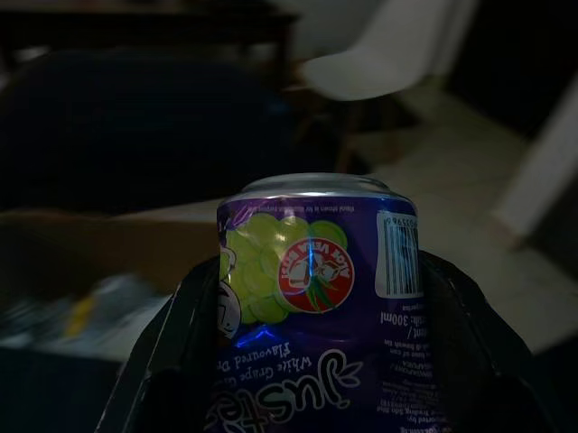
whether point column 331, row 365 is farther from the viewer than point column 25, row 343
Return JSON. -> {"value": false}
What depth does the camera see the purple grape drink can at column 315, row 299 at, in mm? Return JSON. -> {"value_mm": 78}
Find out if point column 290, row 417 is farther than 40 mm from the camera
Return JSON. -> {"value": true}
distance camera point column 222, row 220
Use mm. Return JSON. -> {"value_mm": 91}
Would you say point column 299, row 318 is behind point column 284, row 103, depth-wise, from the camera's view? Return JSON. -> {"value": false}
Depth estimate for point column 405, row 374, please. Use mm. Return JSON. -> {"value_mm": 80}
